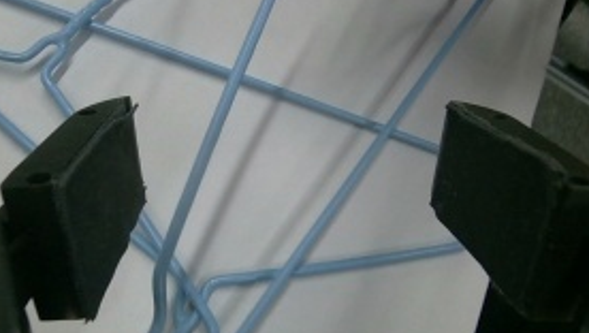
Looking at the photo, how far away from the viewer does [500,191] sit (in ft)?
0.306

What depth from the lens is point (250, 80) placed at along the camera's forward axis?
0.233 metres

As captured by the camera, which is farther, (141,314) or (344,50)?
(344,50)

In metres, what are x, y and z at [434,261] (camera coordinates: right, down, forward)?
(0.067, 0.046, 0.229)

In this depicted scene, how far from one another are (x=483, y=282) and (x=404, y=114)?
0.095 meters

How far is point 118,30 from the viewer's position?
0.217 m

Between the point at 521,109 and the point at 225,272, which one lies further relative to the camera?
the point at 521,109

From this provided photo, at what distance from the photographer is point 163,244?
0.189 meters

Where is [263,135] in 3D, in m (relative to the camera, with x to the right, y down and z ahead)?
(-0.015, -0.015, 0.224)

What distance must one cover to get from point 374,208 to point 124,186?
0.496 feet

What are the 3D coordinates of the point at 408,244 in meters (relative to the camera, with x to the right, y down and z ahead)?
(0.055, 0.038, 0.228)

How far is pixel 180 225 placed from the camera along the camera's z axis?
0.640 feet

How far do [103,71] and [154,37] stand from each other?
0.104ft

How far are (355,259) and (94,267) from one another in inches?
5.81

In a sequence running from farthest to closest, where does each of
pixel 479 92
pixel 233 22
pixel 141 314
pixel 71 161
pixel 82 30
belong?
1. pixel 479 92
2. pixel 233 22
3. pixel 82 30
4. pixel 141 314
5. pixel 71 161

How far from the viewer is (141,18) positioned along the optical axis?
22.7 centimetres

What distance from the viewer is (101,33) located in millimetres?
216

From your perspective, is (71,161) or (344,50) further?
(344,50)

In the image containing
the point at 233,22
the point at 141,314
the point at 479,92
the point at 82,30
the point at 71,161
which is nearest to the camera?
the point at 71,161

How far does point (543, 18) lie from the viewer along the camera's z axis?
32.5 cm

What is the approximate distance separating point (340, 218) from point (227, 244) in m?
0.056

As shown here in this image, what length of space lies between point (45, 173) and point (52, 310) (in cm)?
2.5

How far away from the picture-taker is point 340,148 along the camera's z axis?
236mm
